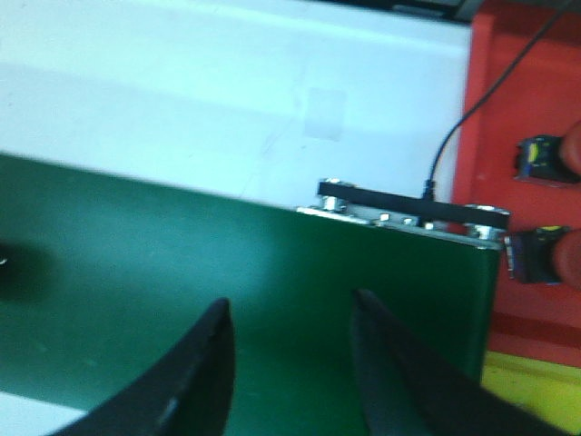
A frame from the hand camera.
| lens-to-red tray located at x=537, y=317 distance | 0.330 metres |
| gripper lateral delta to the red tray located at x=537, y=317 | Right: 0.179 metres |
